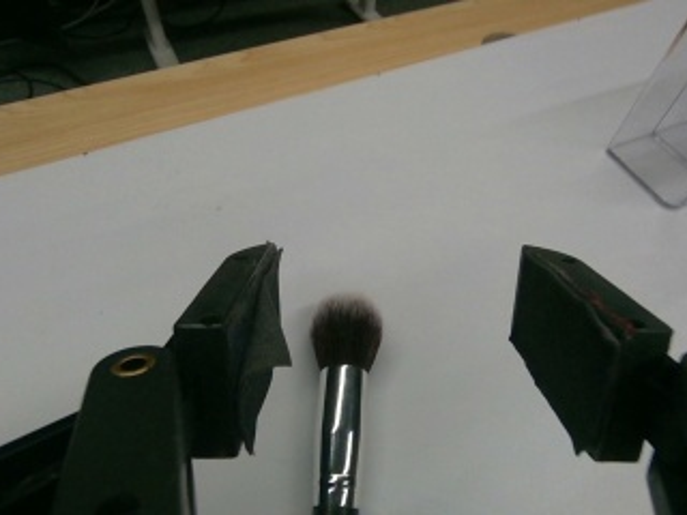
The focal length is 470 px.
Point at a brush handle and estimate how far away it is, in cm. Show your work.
Pixel: (344, 380)
Edges: (318, 438), (359, 441)
Size in the image = √((359 − 318)² + (441 − 438)²) = 41 px
Physical size ≈ 1.5 cm
Depth = focal length × physical size / size in the image = 470 × 1.5 / 41 = 17.2 cm
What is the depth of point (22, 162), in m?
0.29
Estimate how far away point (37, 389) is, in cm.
19.4
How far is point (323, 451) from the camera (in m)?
0.17
